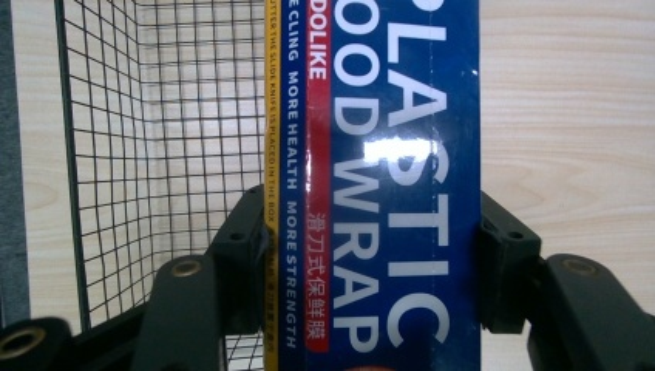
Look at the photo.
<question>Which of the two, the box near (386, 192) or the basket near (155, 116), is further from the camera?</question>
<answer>the basket</answer>
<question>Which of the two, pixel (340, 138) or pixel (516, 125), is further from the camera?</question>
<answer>pixel (516, 125)</answer>
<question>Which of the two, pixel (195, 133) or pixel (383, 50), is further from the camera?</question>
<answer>pixel (195, 133)</answer>
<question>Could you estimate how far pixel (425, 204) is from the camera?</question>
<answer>about 7.8cm</answer>
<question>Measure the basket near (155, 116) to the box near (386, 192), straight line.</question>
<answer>about 20.9cm</answer>
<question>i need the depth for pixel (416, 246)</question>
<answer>about 7.7cm</answer>
